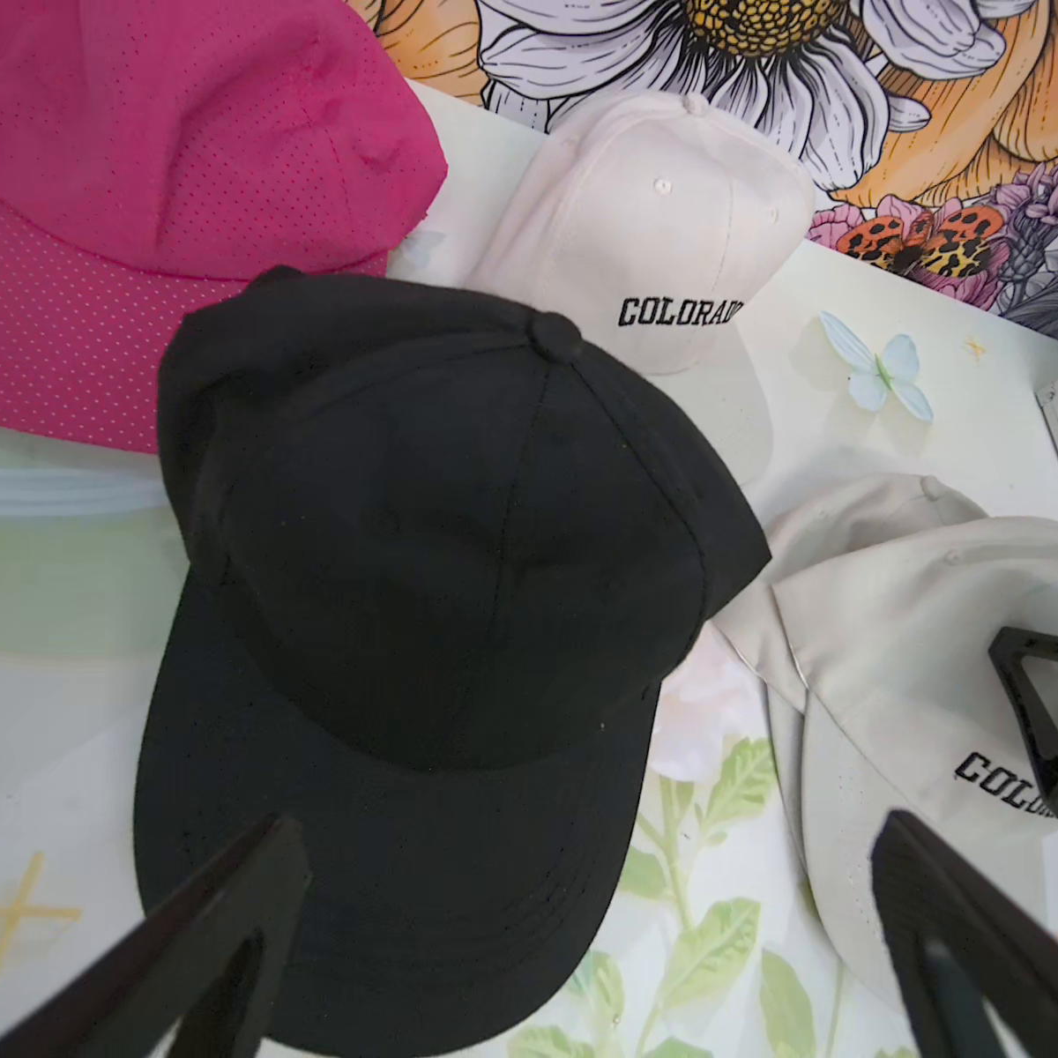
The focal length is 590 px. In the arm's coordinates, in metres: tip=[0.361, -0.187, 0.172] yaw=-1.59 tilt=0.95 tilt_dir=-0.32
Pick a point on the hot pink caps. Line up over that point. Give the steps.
Hot pink caps: at (132, 183)
Where the gripper would land: (454, 820)
Gap right in the picture ≈ -0.139 m
Gap up in the picture ≈ 0.200 m
Picture right, in the arm's axes = (cos(yaw), sin(yaw)) = (cos(-1.59), sin(-1.59)) = (-0.019, -1.000)
Picture up, in the arm's axes = (-sin(yaw), cos(yaw)) = (1.000, -0.019)
Move = gap right * picture right + gap up * picture up = -0.139 * (-0.019, -1.000) + 0.200 * (1.000, -0.019) = (0.203, 0.135) m
Target = tip + move = (0.361, -0.187) + (0.203, 0.135) = (0.564, -0.052) m
Distance to move = sqrt(0.203^2 + 0.135^2) = 0.244 m
Lined up before the move (within 0.02 m)? 0.244 >= 0.02, so no
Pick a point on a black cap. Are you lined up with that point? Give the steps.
Black cap: at (425, 567)
Where the gripper would land: (454, 820)
Gap right in the picture ≈ -0.026 m
Gap up in the picture ≈ 0.058 m
Picture right, in the arm's axes = (cos(yaw), sin(yaw)) = (cos(-1.59), sin(-1.59)) = (-0.019, -1.000)
Picture up, in the arm's axes = (-sin(yaw), cos(yaw)) = (1.000, -0.019)
Move = gap right * picture right + gap up * picture up = -0.026 * (-0.019, -1.000) + 0.058 * (1.000, -0.019) = (0.058, 0.025) m
Target = tip + move = (0.361, -0.187) + (0.058, 0.025) = (0.419, -0.162) m
Distance to move = sqrt(0.058^2 + 0.025^2) = 0.063 m
Lined up (within 0.02 m)? 0.063 >= 0.02, so no
